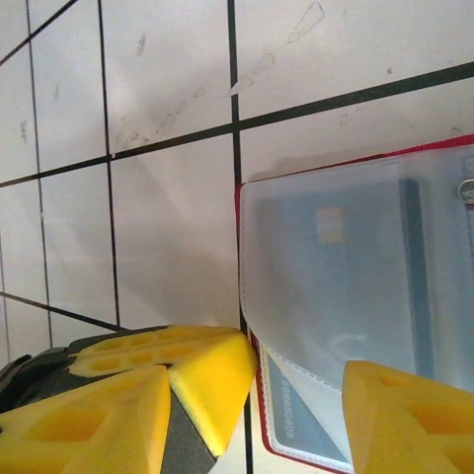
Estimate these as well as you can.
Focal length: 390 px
**If a divider were set up midway between the grey credit card at column 335, row 257 and the metal snap stud at column 470, row 191, which compartment would the grey credit card at column 335, row 257 end up in, from the camera's view: right or left?**
left

**Panning a tight window horizontally from the metal snap stud at column 470, row 191 toward the grey credit card at column 335, row 257: is that a pan to the right or left?**
left

